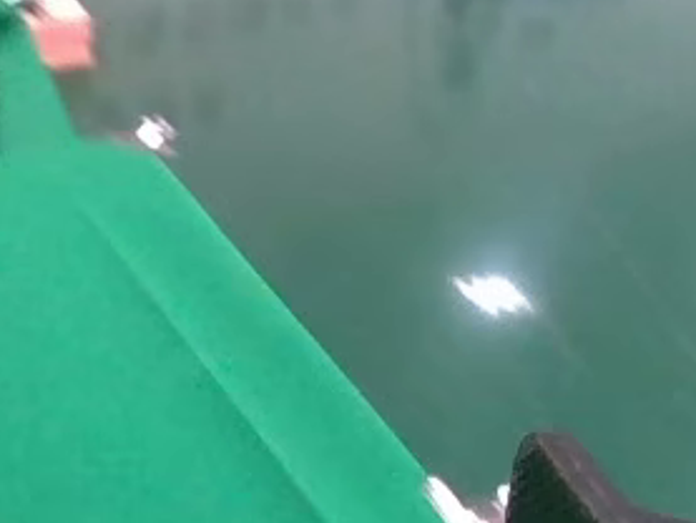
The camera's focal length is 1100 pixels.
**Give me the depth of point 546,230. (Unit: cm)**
211 centimetres

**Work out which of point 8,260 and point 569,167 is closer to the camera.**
point 8,260

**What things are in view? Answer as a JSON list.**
["green sheet-like item", "shiny dark surface", "blurry pinkish-red object", "dark gripper part"]

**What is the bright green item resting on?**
The bright green item is on a shiny, dark grey-green surface.

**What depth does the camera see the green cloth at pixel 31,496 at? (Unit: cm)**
69 centimetres

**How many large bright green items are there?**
Just one

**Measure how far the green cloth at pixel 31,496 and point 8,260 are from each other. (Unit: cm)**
28 centimetres

